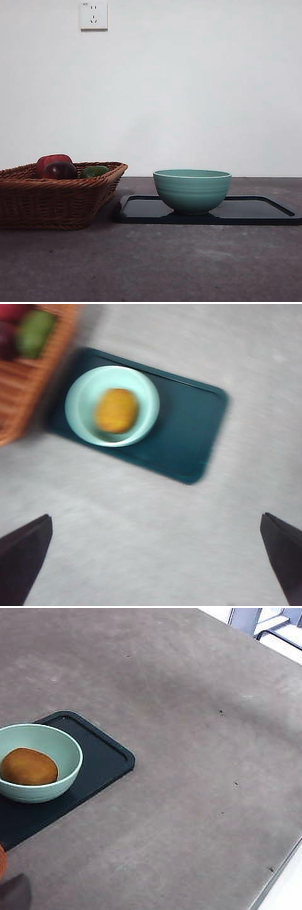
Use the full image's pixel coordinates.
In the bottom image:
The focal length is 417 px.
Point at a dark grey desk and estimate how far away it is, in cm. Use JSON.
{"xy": [190, 729], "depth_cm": 74.0}
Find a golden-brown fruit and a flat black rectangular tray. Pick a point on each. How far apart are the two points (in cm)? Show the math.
Golden-brown fruit: pixel (29, 766), depth ≈ 51.8 cm
Flat black rectangular tray: pixel (102, 761), depth ≈ 62.5 cm
Gap across the image ≈ 6.9 cm
Depth gap = 62.5 − 51.8 = 10.7 cm
Distance = √(gap across the image² + depth gap²) = √(6.9² + 10.7²) = 12.7 cm
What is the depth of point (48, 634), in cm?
85.9
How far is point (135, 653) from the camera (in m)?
0.890
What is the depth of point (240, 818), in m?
0.610
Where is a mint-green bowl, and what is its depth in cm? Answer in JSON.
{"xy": [33, 793], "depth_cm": 49.6}
